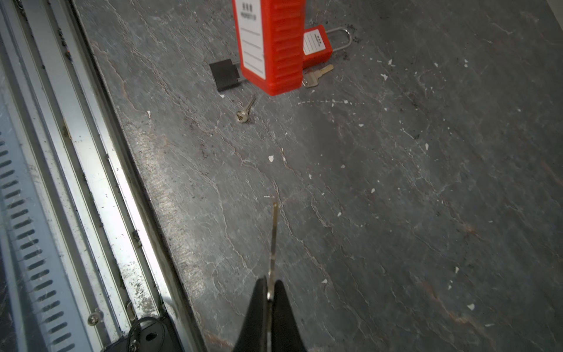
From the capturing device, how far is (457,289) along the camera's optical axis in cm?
26.5

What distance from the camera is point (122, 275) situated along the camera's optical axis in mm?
219

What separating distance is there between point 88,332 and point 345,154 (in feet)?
1.145

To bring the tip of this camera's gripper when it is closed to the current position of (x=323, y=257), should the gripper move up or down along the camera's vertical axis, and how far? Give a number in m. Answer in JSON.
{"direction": "down", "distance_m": 0.046}

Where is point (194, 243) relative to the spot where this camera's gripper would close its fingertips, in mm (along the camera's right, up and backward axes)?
(-86, -24, -138)

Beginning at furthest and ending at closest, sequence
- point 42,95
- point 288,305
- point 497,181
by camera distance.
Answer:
1. point 497,181
2. point 42,95
3. point 288,305

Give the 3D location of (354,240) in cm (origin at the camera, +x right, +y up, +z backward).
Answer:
(11.1, -7.8, -25.5)

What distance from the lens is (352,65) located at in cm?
28.3

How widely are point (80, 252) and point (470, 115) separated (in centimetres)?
54.1

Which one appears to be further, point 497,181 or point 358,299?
point 497,181

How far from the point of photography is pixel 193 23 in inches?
10.32

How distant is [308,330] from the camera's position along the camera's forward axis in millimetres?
236

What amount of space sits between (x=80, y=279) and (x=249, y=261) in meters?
0.181

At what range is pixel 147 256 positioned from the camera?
0.742 feet

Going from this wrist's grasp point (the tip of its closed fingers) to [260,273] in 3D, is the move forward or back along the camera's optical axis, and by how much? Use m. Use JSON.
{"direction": "forward", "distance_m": 0.142}

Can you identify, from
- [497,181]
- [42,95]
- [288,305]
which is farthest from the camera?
[497,181]

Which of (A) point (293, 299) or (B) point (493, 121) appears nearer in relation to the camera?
(A) point (293, 299)

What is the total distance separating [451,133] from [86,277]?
0.499 m

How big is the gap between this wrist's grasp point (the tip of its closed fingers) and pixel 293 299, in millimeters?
171

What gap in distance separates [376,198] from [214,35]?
297 mm

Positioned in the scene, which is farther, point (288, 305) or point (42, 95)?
point (42, 95)

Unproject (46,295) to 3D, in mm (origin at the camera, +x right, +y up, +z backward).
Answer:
(-234, -118, -207)

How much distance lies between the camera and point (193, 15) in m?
0.263

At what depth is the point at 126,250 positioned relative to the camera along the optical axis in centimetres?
22.3

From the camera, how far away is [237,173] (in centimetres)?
24.7

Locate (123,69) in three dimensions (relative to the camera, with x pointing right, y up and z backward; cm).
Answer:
(-17.9, 12.2, -24.4)

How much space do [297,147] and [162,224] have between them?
185 millimetres
